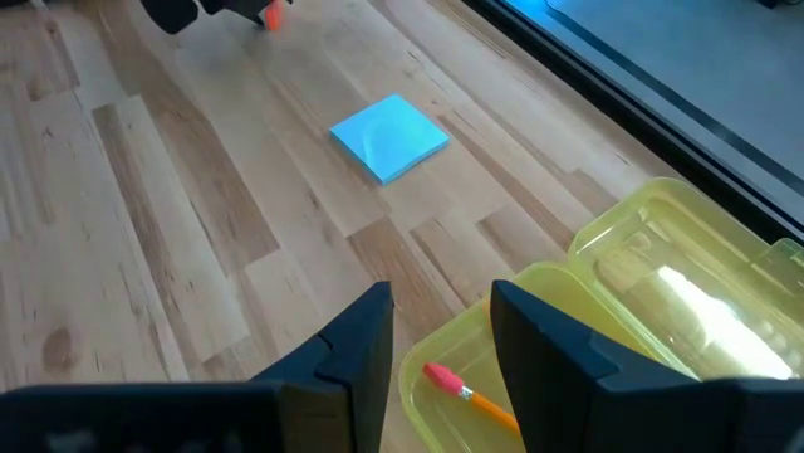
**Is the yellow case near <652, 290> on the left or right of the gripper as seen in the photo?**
right

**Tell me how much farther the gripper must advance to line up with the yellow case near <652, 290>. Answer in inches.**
6.5 inches

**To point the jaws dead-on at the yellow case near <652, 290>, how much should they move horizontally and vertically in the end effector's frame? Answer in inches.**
right: 6.5 inches / down: 3.6 inches

